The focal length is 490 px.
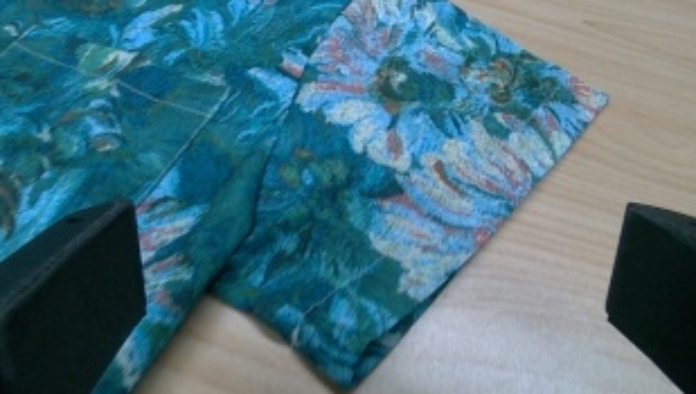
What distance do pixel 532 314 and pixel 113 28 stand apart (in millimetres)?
205

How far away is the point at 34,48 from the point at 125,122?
0.07 meters

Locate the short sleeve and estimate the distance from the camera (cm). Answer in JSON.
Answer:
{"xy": [417, 192], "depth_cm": 16.7}

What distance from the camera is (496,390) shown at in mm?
134

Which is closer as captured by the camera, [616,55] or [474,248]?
[474,248]

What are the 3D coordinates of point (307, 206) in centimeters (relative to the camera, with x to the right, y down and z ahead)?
(-1.3, 0.3, 15.8)

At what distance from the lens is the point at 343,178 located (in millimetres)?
164

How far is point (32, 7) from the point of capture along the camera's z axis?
0.708ft

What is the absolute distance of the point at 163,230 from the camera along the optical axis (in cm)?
15.0

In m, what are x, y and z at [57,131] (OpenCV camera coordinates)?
(-0.106, -0.024, 0.173)

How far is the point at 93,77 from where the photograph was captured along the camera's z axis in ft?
0.63

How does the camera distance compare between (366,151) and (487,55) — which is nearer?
(366,151)

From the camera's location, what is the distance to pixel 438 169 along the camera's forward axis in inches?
6.94

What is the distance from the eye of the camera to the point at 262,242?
0.494 ft

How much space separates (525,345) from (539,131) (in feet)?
0.27

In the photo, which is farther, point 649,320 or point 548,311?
point 548,311

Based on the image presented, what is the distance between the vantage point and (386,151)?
0.18 meters

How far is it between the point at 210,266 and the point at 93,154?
0.227 ft
